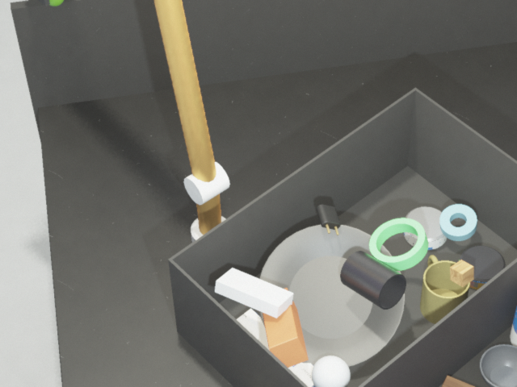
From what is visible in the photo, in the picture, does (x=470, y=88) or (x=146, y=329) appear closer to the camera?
(x=146, y=329)

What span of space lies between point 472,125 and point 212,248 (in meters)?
0.71

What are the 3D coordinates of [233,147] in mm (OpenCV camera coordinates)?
(-50, -93, 2645)

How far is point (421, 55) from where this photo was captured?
280.7cm

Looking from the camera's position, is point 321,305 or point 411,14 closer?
point 321,305

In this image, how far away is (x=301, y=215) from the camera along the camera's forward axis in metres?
2.42

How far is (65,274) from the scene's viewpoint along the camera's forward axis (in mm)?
2448

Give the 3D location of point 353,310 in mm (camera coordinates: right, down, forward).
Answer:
(169, 208, 2302)

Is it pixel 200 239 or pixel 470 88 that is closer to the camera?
pixel 200 239

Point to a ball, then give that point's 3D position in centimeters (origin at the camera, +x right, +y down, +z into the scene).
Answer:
(330,372), at (12.2, 30.3, 218.5)

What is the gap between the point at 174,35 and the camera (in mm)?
2120

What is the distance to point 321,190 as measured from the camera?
2.41 meters

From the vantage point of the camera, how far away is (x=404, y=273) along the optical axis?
2429 millimetres

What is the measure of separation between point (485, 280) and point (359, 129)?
361 mm

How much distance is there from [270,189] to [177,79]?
264 millimetres

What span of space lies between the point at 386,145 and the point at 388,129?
1.71 inches

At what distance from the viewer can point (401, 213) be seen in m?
2.52

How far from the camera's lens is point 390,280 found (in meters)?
2.25
